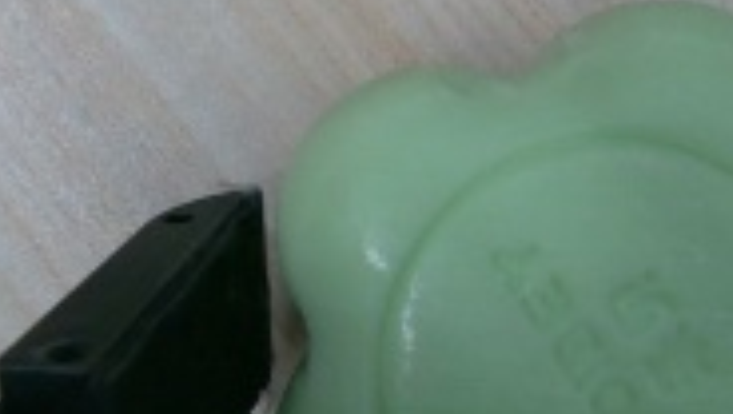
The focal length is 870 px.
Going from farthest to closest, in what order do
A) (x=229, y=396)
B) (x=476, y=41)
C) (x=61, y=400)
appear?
(x=476, y=41)
(x=229, y=396)
(x=61, y=400)

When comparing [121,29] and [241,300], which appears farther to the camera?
[121,29]

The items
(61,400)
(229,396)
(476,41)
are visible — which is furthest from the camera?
(476,41)

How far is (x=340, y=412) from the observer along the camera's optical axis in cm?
7.6

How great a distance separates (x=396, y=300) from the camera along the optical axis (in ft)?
0.241

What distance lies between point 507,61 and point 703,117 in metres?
0.038

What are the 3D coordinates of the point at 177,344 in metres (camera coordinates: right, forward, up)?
(-0.015, 0.075, -0.011)

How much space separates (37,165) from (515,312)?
0.068 meters

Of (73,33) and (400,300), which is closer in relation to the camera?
(400,300)

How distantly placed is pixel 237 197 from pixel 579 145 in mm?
36

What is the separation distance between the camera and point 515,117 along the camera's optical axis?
74mm

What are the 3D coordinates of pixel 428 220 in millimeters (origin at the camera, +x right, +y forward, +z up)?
(5, 73, -1)

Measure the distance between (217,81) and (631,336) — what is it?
0.062 meters

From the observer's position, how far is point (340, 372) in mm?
76

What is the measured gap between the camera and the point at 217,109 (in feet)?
0.360

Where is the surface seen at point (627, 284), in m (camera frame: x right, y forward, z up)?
(0.022, 0.070, -0.007)

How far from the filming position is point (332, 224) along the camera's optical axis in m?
0.076

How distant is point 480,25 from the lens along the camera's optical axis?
0.346ft

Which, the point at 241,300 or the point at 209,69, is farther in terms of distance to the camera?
the point at 209,69

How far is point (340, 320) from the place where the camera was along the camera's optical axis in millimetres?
76

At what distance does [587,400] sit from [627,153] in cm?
2.1

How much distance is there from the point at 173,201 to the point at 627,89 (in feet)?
0.198

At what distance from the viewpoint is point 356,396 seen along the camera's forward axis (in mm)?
75
